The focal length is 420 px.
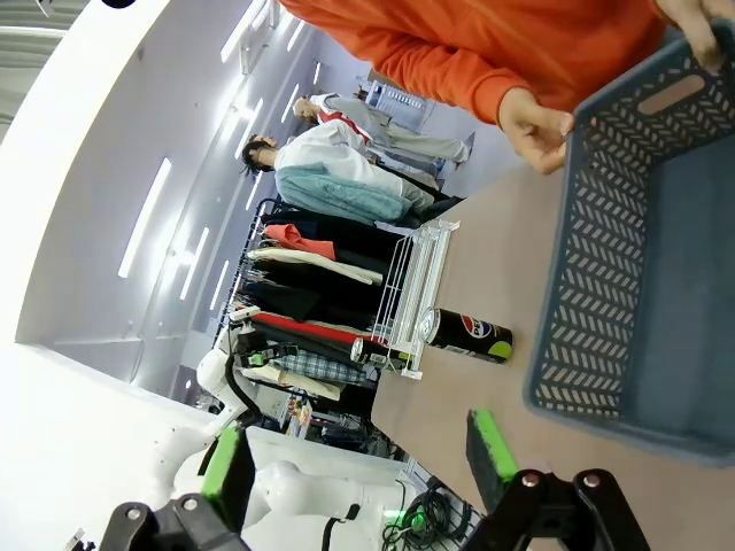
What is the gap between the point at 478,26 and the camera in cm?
45.7

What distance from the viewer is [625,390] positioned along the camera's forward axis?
34.8 centimetres

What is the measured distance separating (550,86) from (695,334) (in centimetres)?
40.9

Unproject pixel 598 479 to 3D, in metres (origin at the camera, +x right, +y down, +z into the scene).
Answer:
(0.061, 0.049, 0.087)

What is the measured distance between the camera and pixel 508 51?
47.7 centimetres

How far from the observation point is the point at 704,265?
29.1 centimetres

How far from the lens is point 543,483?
93 millimetres

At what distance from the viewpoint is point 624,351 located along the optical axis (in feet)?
1.123

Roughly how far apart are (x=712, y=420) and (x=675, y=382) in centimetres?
5.8

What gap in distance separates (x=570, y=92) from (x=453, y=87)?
0.594 ft

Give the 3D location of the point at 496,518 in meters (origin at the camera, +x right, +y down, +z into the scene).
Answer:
(0.032, 0.054, 0.085)

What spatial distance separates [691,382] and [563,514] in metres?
0.306

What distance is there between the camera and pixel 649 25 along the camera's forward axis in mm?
370

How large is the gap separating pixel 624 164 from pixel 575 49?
8.20 inches

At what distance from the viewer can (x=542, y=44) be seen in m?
0.449

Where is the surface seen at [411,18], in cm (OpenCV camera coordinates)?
(6.8, -36.5, 48.4)

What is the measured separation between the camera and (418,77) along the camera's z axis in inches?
22.08

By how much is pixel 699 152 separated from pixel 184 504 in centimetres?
47.8
